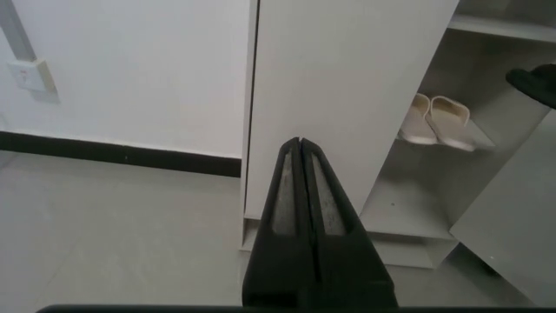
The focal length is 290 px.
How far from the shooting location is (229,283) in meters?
0.604

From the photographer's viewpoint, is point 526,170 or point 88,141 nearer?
point 526,170

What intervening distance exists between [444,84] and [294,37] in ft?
1.557

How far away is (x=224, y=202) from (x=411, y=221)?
46.0 cm

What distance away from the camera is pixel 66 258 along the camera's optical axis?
1.990 feet

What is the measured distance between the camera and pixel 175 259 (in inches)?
24.84

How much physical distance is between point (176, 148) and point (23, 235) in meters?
0.389

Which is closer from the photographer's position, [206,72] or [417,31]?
[417,31]

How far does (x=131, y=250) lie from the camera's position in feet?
2.080

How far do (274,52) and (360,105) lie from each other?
5.68 inches

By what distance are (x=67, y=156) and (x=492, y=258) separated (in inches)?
42.31

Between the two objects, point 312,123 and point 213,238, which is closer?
point 312,123

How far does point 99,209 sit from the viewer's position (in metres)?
0.707

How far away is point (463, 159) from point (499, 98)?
0.461 feet

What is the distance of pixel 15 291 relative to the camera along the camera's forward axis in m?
0.551

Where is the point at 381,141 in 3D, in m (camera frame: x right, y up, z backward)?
(0.167, 0.029, -0.444)

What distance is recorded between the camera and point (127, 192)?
753mm

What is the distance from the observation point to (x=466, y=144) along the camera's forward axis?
1.580 ft

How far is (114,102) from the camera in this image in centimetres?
70.8

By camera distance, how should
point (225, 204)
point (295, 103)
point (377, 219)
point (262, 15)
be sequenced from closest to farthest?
1. point (262, 15)
2. point (295, 103)
3. point (377, 219)
4. point (225, 204)

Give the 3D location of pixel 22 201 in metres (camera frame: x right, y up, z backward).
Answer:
(-0.634, -0.104, -0.705)

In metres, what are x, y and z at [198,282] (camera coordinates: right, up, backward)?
(-0.163, -0.259, -0.599)

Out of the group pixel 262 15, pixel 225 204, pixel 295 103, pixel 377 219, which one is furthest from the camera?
pixel 225 204
